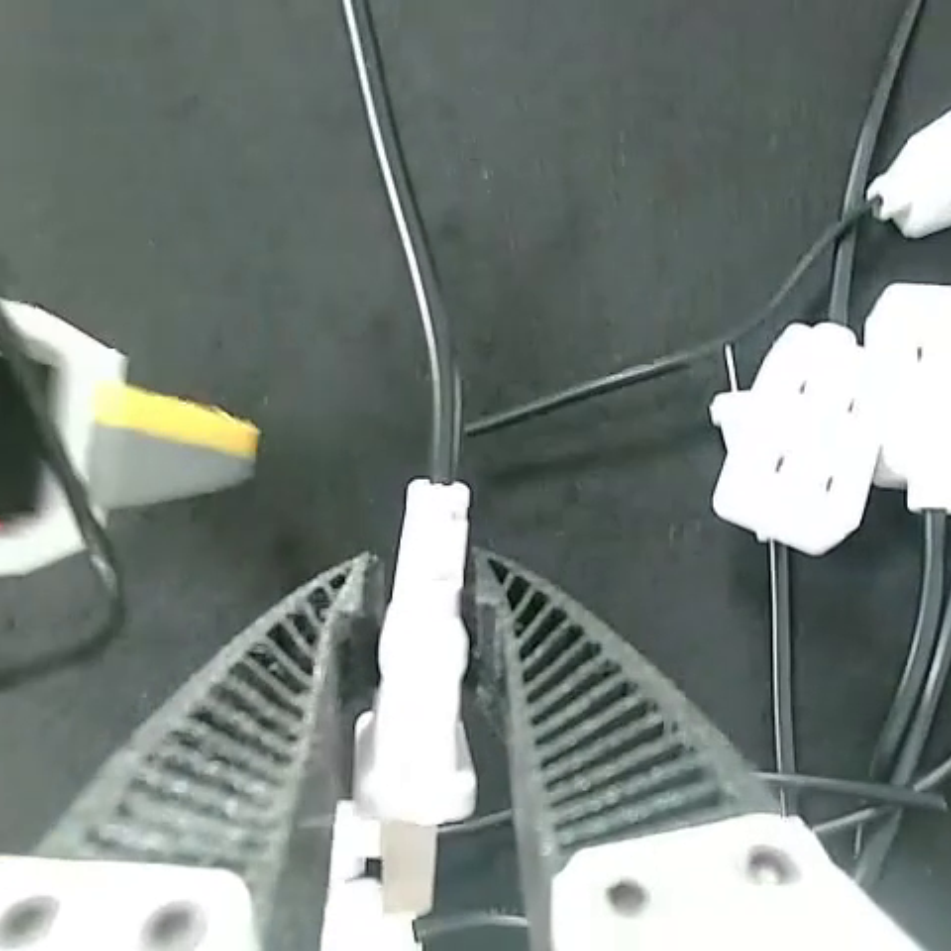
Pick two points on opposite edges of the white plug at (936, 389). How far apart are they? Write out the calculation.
Physical span ≈ 5.7 cm
Endpoints: (935, 285), (939, 509)
Span in the image = √((939 - 935)² + (509 - 285)²) = 224 px
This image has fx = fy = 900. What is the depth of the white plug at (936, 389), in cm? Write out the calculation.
Distance = focal length × physical span / span in the image = 900 × 5.7 / 224 = 22.9 cm
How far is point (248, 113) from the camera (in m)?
0.306
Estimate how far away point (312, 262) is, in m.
0.283
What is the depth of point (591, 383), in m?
0.250
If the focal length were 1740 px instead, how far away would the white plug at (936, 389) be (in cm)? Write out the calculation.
Distance = focal length × physical span / span in the image = 1740 × 5.7 / 224 = 44.3 cm
